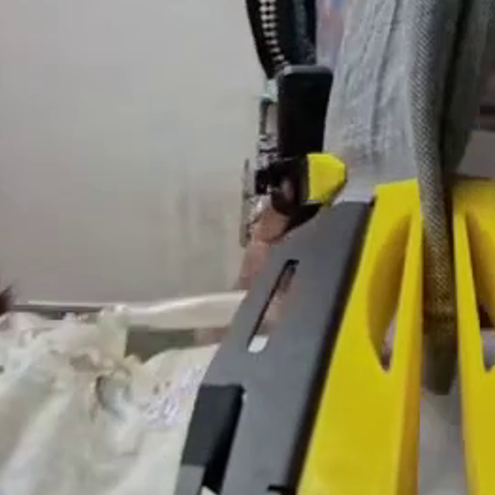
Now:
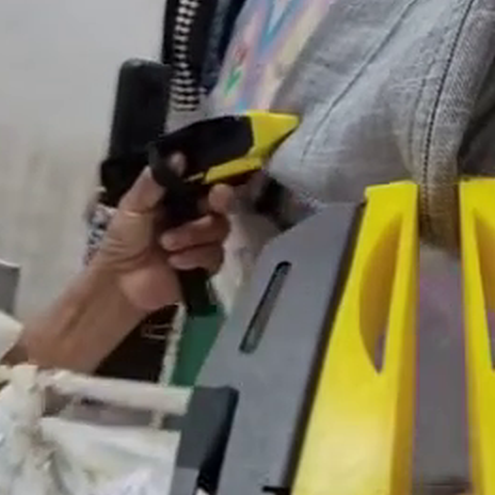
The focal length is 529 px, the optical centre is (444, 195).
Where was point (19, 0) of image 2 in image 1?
[126, 67]
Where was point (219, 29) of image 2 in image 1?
[302, 15]
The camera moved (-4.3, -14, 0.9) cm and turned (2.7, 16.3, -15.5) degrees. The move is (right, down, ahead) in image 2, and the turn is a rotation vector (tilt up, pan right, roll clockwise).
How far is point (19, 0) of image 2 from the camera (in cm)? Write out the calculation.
Same point in image 1: (126, 67)
Lens distortion: too large to triangulate
Depth by eye ≈ 176.0 cm
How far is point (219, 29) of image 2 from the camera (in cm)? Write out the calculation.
Same point in image 1: (302, 15)
Lens distortion: too large to triangulate
Depth by eye ≈ 123.2 cm
